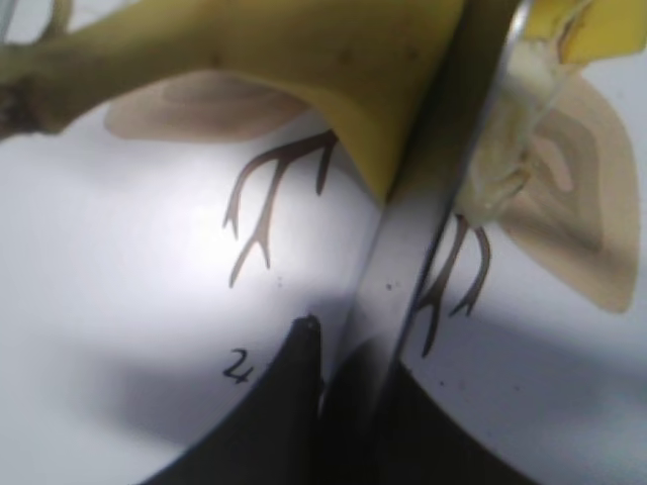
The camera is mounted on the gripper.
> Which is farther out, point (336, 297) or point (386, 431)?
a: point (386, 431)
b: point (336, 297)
b
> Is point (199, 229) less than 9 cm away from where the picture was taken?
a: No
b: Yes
a
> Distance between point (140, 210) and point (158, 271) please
1.5 cm
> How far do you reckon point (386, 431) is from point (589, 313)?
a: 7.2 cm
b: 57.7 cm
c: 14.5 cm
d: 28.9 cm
a
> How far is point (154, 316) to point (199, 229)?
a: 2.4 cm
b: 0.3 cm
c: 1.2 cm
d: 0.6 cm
a
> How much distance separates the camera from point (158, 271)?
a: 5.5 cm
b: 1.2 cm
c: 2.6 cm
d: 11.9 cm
d
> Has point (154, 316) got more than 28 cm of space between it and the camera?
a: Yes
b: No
b
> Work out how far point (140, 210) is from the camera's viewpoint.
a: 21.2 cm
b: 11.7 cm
b
